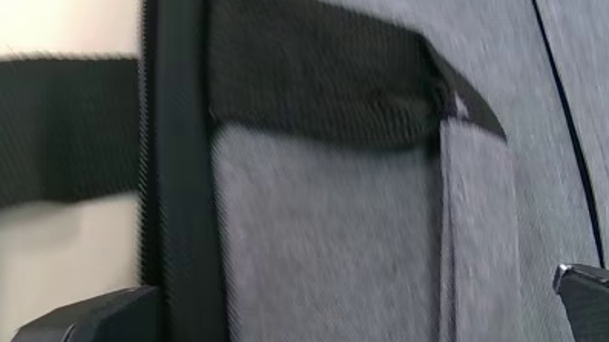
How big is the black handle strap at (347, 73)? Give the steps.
Real span ≈ 6.3 cm
Edges: (208, 47), (484, 100)
Apparent span = √((484 − 208)² + (100 − 47)²) = 281 px
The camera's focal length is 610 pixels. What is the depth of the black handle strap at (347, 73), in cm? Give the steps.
Depth = focal length × real span / apparent span = 610 × 6.3 / 281 = 13.7 cm
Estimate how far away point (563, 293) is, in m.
0.111
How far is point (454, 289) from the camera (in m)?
0.114
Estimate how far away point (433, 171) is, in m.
0.130
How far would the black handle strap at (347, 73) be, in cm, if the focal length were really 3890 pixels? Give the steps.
Depth = focal length × real span / apparent span = 3890 × 6.3 / 281 = 87.2 cm
